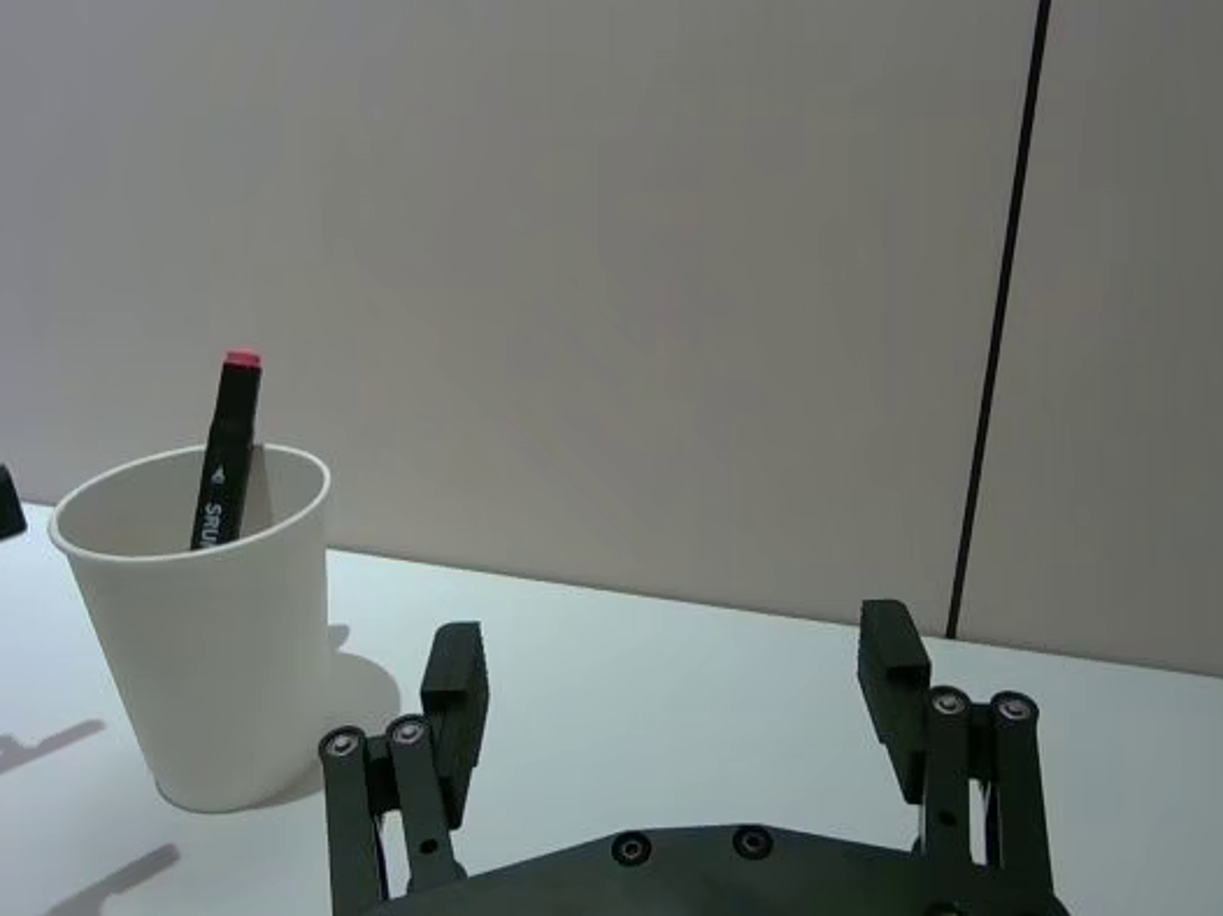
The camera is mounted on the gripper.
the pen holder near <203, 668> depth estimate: 12 in.
